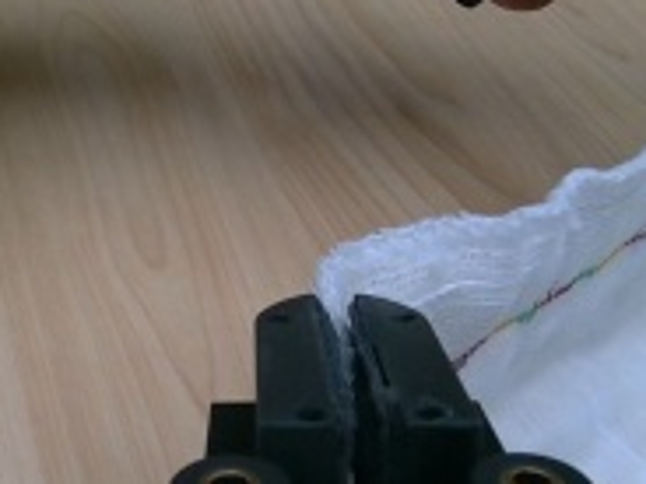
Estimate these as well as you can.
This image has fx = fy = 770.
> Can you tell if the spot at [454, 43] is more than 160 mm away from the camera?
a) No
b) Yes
b
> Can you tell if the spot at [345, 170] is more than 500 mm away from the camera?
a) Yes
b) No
b
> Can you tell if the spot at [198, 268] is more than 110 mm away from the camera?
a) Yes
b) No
a
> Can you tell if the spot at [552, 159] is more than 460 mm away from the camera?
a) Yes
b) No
b
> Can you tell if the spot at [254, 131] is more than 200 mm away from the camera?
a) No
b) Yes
b
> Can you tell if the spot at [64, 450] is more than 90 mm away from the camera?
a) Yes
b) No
a
